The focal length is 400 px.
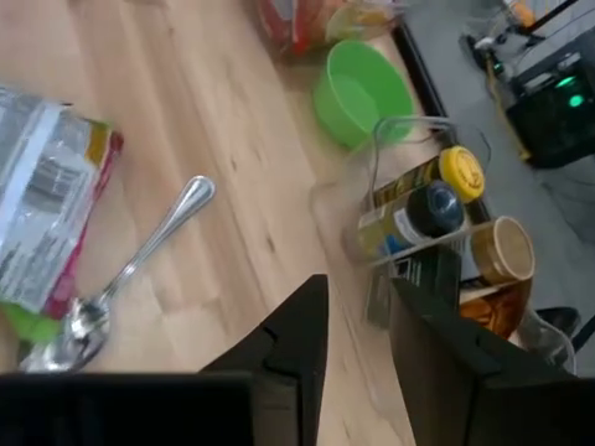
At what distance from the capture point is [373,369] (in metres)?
0.360

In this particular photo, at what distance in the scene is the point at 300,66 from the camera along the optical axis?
1.445ft

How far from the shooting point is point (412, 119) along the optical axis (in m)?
0.335

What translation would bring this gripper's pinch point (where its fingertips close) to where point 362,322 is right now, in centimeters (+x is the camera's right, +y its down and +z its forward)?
(4.3, 7.3, 26.3)

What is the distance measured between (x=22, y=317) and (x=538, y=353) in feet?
1.709

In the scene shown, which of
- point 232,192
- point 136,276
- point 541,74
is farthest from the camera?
point 541,74

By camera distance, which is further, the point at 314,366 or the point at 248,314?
the point at 248,314

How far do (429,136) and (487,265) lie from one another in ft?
0.809

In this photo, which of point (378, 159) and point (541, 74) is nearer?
point (378, 159)

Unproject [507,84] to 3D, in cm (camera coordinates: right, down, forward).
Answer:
(150.5, -99.0, 278.3)

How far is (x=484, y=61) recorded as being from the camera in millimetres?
2735

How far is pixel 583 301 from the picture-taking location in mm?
2413

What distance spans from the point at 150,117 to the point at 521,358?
326 millimetres

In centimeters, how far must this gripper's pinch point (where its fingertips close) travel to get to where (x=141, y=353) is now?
21.1

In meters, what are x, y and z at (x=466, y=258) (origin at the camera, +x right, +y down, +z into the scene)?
(0.149, 0.031, 0.345)

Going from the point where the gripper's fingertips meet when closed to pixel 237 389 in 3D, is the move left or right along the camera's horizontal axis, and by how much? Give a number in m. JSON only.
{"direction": "left", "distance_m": 0.023}

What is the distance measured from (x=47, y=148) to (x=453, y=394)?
25.4 centimetres

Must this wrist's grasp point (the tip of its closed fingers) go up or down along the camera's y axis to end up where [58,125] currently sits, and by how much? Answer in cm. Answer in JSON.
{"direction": "up", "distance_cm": 7.7}

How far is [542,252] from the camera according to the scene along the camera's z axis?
7.693 ft

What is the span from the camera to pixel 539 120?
2550 mm

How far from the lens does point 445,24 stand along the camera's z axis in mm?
2683

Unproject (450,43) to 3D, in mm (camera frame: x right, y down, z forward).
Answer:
(1019, -1190, 2612)

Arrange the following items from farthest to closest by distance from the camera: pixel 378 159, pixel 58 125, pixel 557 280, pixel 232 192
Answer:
pixel 557 280 → pixel 378 159 → pixel 232 192 → pixel 58 125

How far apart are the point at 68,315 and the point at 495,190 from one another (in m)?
2.424

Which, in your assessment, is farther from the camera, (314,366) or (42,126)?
(42,126)

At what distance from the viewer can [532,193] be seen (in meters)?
2.511

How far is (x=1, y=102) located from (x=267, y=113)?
0.696 ft
